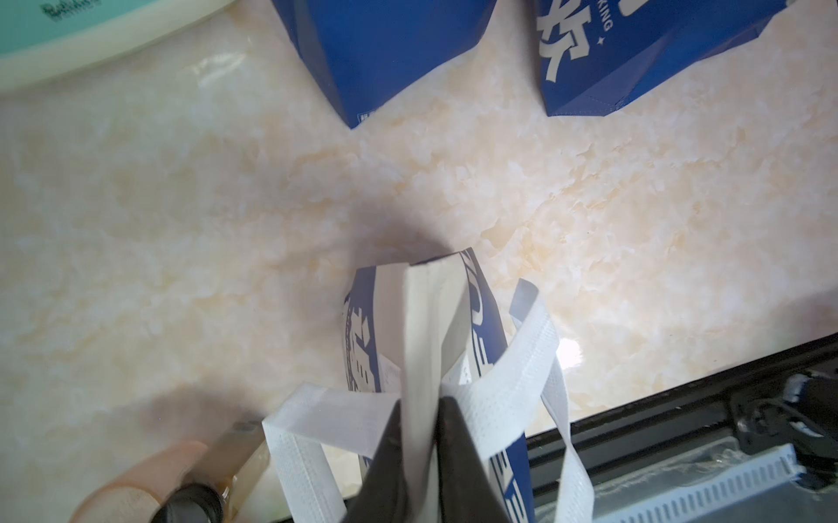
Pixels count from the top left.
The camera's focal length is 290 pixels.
To bring the tool in line with the bag located at (612, 46), nudge it right.
For the arm to point straight at the bag located at (612, 46), its up/down shift in the gripper's own frame is 0.12 metres up.
